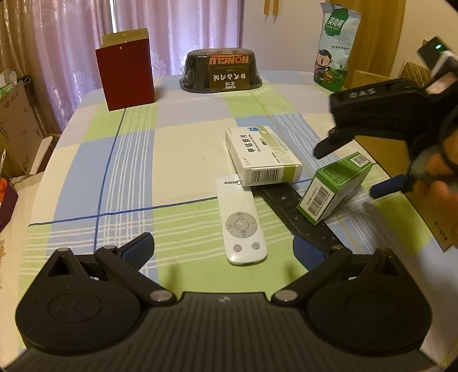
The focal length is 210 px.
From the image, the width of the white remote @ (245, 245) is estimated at 3.9 cm.
